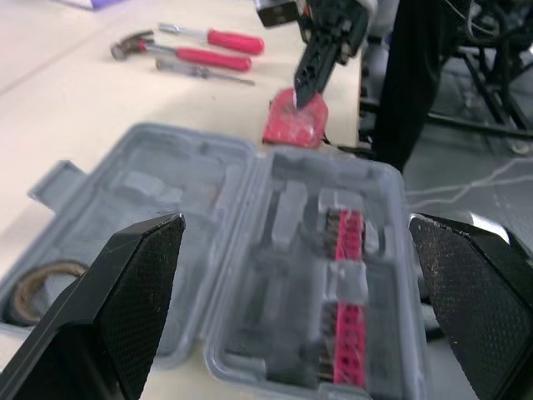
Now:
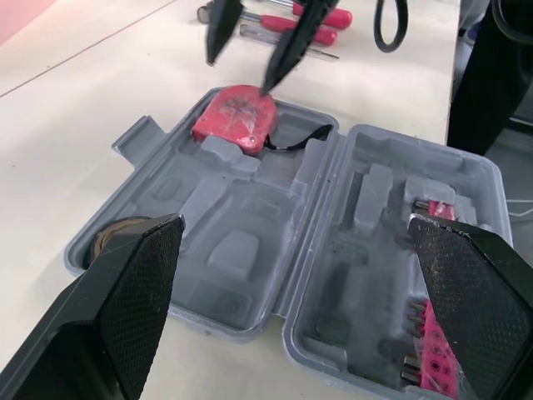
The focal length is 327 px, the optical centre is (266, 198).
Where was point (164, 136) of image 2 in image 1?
[85, 177]
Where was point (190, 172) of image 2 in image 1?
[114, 209]
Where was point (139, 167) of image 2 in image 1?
[61, 211]
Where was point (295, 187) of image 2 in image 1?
[217, 212]
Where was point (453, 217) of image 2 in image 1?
[361, 222]
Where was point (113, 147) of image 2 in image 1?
[30, 195]
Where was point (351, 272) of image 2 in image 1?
[270, 286]
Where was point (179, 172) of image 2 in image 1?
[103, 210]
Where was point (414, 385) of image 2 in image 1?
[328, 382]
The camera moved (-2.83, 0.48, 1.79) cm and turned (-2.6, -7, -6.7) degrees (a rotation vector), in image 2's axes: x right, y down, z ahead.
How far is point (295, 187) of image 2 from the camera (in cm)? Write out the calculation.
In image 1: (217, 212)
Lens distortion: small
Corrected for the turn = (217, 212) rotated by (2.6, 7, 6.7) degrees = (257, 194)
Parallax in x = 257 - 295 = -38 px
Pixels from centre = 257 - 266 = -9 px
Depth = (focal length * move right - pixels from centre * move ahead) / parallax = (327 * (-2.83) - (-9) * 1.79) / (-38) = (-925.41 - (-16.11)) / (-38) = -909.3 / (-38) = 23.9 cm
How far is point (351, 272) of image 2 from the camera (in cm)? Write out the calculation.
In image 1: (270, 286)
Lens distortion: small
Corrected for the turn = (270, 286) rotated by (2.6, 7, 6.7) degrees = (300, 273)
Parallax in x = 300 - 351 = -51 px
Pixels from centre = 300 - 266 = 34 px
Depth = (focal length * move right - pixels from centre * move ahead) / parallax = (327 * (-2.83) - 34 * 1.79) / (-51) = (-925.41 - 60.86) / (-51) = -986.27 / (-51) = 19.3 cm
